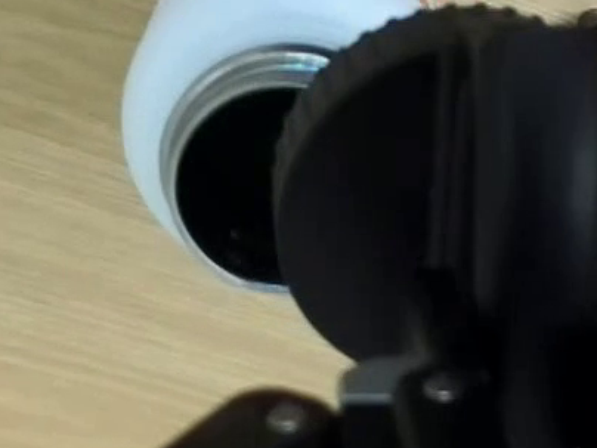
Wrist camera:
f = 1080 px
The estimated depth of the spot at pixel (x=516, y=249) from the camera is 5.7 inches.
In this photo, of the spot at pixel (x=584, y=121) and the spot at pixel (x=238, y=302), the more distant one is the spot at pixel (x=238, y=302).
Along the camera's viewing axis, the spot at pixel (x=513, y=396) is 5.7 inches out.
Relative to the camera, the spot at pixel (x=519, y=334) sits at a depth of 5.7 inches.
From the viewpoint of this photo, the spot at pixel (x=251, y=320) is 21.5 inches away.
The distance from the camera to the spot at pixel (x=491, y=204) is 5.7 inches.
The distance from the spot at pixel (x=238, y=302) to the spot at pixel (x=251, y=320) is 0.5 inches.
